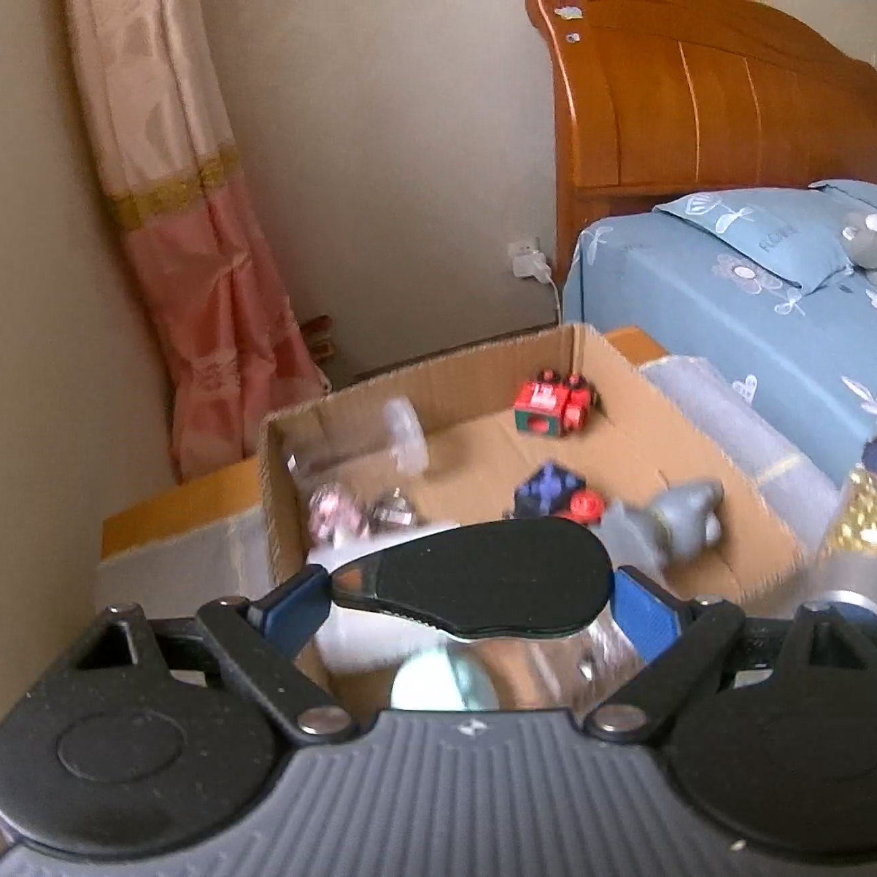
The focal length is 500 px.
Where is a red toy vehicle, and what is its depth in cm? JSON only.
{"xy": [550, 406], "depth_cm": 36.1}
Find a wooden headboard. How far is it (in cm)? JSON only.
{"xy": [674, 96], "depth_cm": 91.8}
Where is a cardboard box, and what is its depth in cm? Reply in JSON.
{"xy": [637, 448], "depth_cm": 35.4}
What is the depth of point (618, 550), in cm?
24.8
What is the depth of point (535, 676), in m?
0.247
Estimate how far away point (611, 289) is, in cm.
100.9
